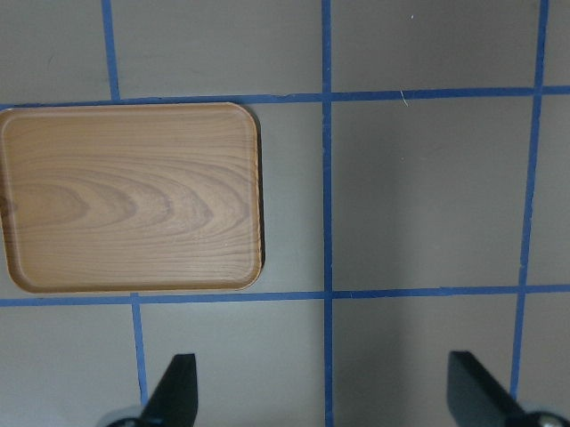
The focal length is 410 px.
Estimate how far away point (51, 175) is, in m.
0.49
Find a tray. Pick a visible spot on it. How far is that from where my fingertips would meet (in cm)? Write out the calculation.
Where the fingertips would meet: pixel (319, 362), depth ≈ 16.0 cm
Tray: pixel (127, 197), depth ≈ 49.2 cm
Ahead = object depth − fingertip depth = 49.2 − 16.0 = 33.2 cm
Right of the fingertips ≈ -20.4 cm
Down from the fingertips ≈ -7.6 cm
Total distance = √(ahead² + right² + down²) = √(33.2² + (-20.4)² + (-7.6)²) = 39.7 cm
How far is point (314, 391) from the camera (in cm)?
54.1
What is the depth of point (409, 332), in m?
0.53
